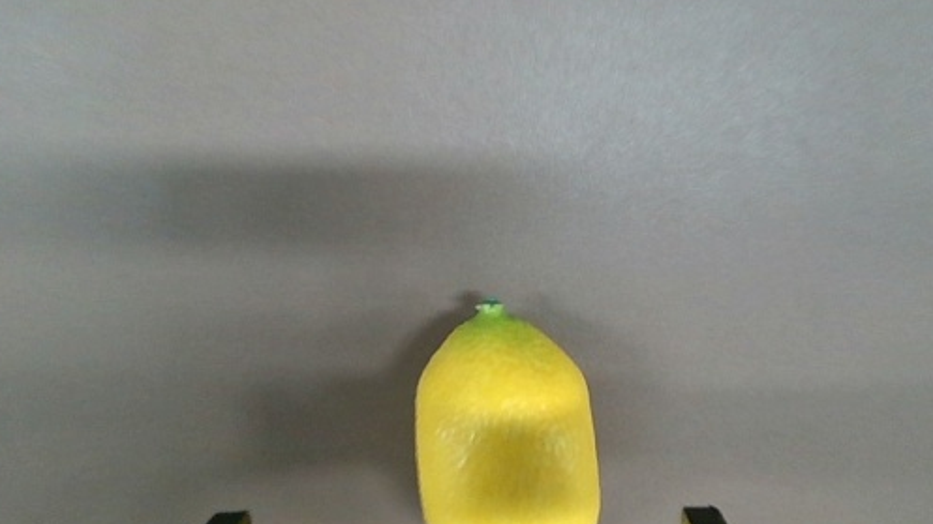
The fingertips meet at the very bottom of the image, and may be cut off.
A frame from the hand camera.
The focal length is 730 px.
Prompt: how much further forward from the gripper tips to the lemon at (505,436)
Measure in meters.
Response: 0.045 meters or so.

